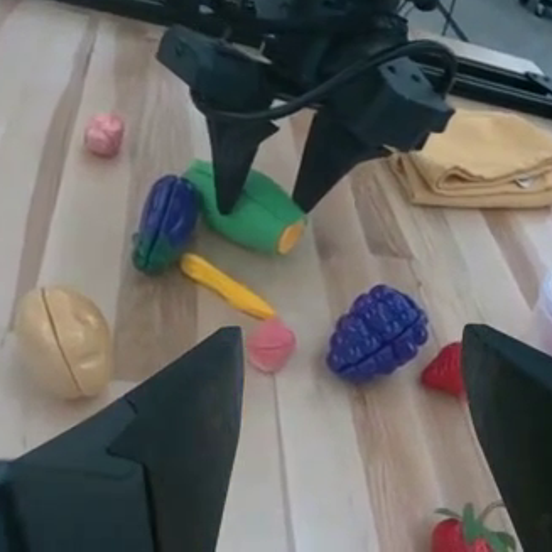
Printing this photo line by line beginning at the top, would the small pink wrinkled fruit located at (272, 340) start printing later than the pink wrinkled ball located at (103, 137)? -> yes
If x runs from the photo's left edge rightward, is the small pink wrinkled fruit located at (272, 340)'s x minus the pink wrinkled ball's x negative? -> no
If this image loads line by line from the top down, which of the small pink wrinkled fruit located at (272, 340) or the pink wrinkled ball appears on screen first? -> the pink wrinkled ball
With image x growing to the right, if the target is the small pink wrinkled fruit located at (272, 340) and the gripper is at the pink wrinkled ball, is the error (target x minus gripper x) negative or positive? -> positive
